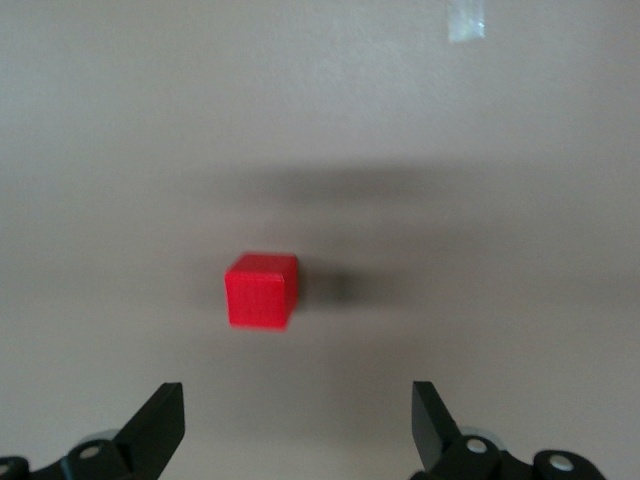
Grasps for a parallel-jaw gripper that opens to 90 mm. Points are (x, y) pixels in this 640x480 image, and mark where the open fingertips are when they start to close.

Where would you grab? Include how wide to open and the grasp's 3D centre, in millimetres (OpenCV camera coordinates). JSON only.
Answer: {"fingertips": [[220, 277], [310, 296]], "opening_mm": 80, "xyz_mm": [-49, 36, 330]}

